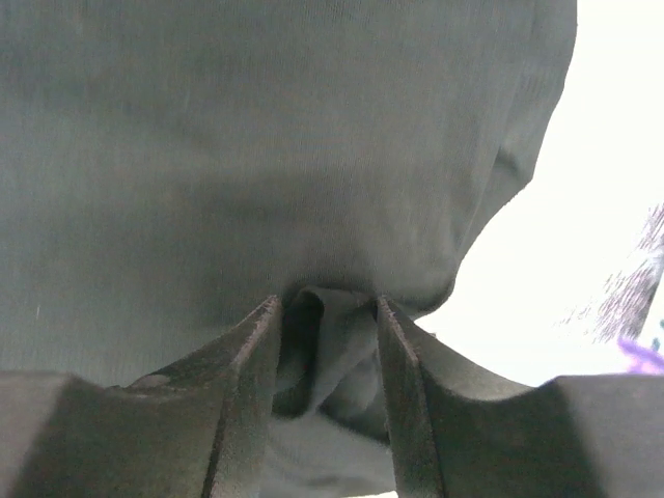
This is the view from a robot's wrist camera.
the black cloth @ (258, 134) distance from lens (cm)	13.2
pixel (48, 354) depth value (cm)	15.3
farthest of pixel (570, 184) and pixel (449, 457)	pixel (570, 184)
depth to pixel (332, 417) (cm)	17.1
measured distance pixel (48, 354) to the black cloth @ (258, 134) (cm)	11.6
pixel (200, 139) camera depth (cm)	13.1
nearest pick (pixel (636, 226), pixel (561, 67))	pixel (561, 67)
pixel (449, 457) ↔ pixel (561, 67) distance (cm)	13.5
